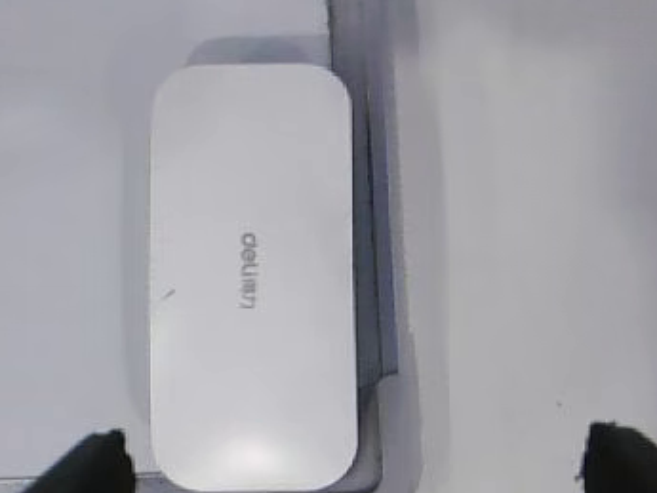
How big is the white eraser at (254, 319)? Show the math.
True size ≈ 12.8 cm
Edge pixels: (254, 65), (254, 490)
Size in the image = 490 − 65 = 425 px
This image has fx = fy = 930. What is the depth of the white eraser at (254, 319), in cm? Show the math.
Depth = focal length × true size / size in the image = 930 × 12.8 / 425 = 28.0 cm
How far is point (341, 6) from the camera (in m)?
0.315
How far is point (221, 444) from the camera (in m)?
0.274
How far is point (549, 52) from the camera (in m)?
0.322
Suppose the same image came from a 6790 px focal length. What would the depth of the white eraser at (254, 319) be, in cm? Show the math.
Depth = focal length × true size / size in the image = 6790 × 12.8 / 425 = 204.5 cm
